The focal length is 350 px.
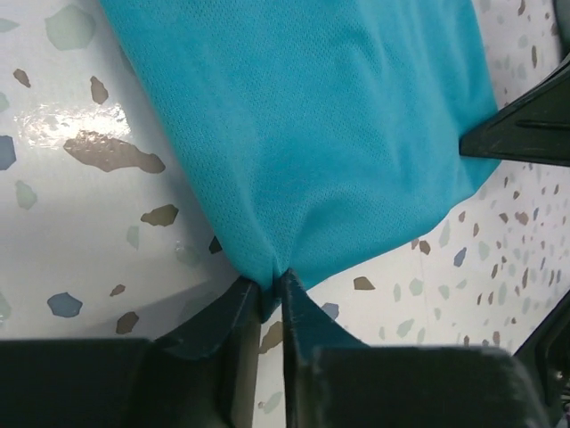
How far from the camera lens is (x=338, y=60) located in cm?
16.5

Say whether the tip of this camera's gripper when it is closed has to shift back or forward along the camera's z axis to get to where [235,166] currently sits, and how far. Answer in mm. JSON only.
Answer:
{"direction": "back", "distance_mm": 18}

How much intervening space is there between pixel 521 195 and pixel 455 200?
142 mm

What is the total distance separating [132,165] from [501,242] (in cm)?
29.9

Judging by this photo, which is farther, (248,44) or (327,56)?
(327,56)

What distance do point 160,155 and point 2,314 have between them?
2.69 inches

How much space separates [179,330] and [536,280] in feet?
1.267

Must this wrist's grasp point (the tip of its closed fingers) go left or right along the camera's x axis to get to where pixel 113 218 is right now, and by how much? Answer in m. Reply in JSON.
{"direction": "left", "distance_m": 0.053}

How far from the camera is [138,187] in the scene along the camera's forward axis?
12.3cm

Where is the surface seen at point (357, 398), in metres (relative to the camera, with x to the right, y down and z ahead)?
(0.006, 0.016, 0.031)

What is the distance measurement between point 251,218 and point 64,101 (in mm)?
71

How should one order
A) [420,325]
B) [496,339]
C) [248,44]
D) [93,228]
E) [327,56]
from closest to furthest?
[93,228] < [248,44] < [327,56] < [420,325] < [496,339]

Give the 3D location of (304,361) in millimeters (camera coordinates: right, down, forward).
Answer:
(2, 17, 41)

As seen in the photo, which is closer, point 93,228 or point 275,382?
point 93,228

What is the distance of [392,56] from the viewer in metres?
0.189

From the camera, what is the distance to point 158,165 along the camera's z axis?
0.127m

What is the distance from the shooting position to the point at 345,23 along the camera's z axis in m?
0.164

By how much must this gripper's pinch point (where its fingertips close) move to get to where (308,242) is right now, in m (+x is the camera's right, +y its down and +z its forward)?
(0.016, -0.013, 0.005)

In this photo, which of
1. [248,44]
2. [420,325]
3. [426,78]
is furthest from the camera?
[420,325]

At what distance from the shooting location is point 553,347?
0.353 meters

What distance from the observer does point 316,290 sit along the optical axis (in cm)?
17.4

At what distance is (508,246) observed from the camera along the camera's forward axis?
0.307 meters

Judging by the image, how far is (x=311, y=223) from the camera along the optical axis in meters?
0.153

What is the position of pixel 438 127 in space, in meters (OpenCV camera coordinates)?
(0.091, -0.056, 0.213)

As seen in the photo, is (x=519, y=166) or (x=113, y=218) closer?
(x=113, y=218)

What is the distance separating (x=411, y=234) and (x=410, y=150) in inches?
1.85

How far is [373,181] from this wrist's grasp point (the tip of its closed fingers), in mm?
70
